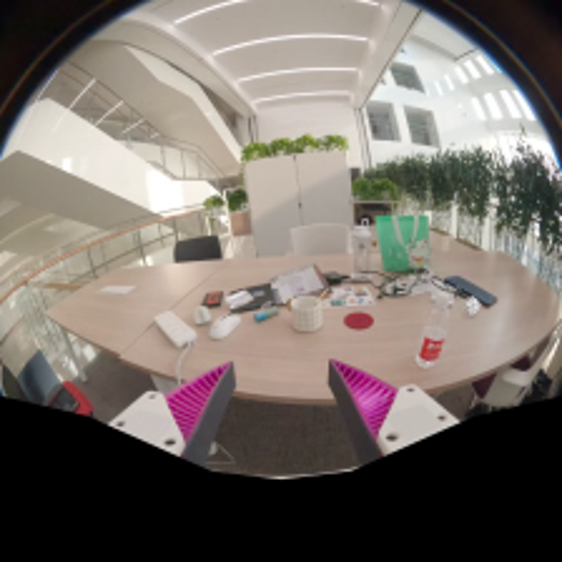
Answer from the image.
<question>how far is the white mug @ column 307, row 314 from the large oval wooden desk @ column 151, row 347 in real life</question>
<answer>0.48 m</answer>
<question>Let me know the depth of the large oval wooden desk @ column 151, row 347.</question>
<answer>0.56 m</answer>
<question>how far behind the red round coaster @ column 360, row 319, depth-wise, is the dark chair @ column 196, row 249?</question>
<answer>1.19 m</answer>
